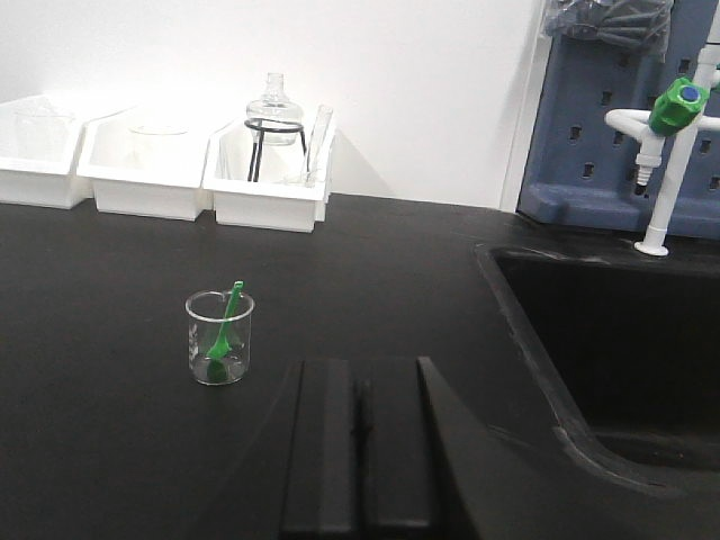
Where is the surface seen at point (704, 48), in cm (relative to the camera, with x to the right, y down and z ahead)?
(43.5, -25.6, 70.5)

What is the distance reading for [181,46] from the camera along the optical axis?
2.828ft

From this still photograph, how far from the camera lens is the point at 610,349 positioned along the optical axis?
784 millimetres

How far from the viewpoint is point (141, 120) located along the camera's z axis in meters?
0.846

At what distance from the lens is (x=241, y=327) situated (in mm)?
410

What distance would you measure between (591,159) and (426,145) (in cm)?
25.9

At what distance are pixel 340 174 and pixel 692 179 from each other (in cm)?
56.2

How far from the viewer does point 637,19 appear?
753 millimetres

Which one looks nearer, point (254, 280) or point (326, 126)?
point (254, 280)

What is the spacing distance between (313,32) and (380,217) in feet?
0.990

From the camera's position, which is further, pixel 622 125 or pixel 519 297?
pixel 519 297

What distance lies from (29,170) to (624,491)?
28.38 inches

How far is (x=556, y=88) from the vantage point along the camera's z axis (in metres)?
0.847

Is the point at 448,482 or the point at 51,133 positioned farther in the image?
the point at 51,133

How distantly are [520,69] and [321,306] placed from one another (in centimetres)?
54.1

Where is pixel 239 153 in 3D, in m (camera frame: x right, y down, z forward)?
(-0.171, -0.141, 0.795)

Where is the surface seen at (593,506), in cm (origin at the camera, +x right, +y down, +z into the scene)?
(14.4, 15.7, 34.6)

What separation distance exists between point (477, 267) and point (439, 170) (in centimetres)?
28.0

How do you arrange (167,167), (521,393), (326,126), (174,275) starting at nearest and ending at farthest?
(521,393), (174,275), (167,167), (326,126)

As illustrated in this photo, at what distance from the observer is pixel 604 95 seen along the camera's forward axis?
850mm

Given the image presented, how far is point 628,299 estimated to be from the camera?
2.493 ft

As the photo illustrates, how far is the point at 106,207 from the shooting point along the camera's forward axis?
74.0 cm

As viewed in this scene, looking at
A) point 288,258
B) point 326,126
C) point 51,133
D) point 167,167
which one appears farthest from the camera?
point 51,133
